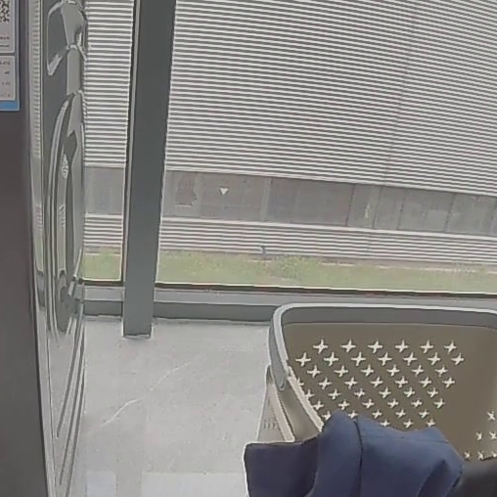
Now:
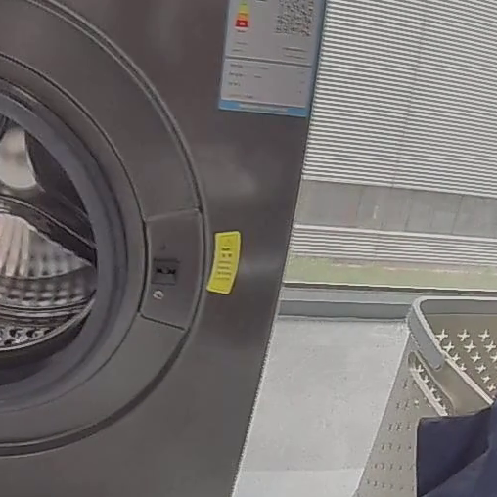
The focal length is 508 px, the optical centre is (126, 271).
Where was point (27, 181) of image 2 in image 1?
out of view
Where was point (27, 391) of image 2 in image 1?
out of view
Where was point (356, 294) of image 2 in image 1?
[287, 297]
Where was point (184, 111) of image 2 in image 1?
out of view
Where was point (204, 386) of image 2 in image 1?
out of view
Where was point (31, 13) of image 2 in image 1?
out of view
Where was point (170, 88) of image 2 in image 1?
out of view
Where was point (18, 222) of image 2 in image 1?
out of view
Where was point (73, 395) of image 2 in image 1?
out of view
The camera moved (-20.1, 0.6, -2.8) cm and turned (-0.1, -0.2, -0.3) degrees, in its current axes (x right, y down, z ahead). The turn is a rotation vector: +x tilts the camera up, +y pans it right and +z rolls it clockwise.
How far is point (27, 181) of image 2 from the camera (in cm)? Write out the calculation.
Same point in image 1: out of view, so can't triangulate
Estimated depth: about 66.1 cm
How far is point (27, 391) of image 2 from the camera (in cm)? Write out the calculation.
Same point in image 1: out of view, so can't triangulate
Estimated depth: about 48.3 cm
